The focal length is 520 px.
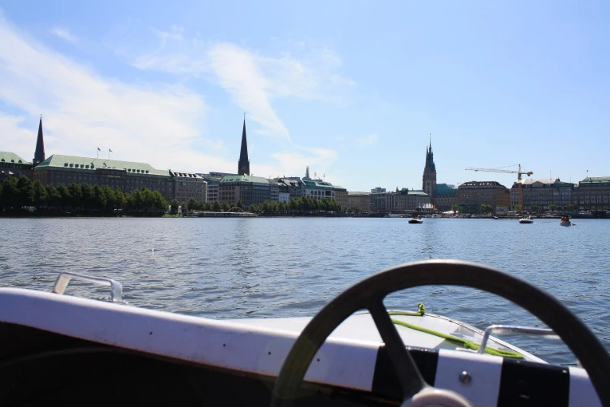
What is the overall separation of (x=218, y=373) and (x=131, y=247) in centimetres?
3735

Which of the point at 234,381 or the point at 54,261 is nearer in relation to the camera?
the point at 234,381

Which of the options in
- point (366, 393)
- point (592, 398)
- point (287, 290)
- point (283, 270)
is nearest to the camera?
point (592, 398)

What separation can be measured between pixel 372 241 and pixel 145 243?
23.4 metres

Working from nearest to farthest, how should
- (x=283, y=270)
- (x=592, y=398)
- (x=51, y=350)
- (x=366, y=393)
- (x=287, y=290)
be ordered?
(x=592, y=398) → (x=366, y=393) → (x=51, y=350) → (x=287, y=290) → (x=283, y=270)

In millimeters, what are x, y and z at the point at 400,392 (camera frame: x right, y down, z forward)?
(428, 845, 2323)

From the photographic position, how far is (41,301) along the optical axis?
2.80 metres

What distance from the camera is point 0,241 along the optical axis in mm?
42484

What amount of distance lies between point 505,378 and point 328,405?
64.7 inches

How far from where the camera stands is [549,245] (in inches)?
1962

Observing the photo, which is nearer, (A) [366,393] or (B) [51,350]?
(A) [366,393]

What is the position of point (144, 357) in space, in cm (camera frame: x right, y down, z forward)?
(-123, 118, 397)

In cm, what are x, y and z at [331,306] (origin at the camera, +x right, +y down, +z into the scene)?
(9, 37, 186)

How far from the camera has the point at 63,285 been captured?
12.1 feet

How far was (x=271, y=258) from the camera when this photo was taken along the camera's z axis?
3246cm

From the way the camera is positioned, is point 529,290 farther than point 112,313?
No

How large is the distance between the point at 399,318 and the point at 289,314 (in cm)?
891

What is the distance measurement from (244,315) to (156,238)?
41.2 m

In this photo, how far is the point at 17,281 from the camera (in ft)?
67.5

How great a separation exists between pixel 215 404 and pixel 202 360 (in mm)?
1546

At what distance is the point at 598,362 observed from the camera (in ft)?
5.37

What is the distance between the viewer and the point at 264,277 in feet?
76.1

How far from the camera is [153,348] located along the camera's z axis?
261cm
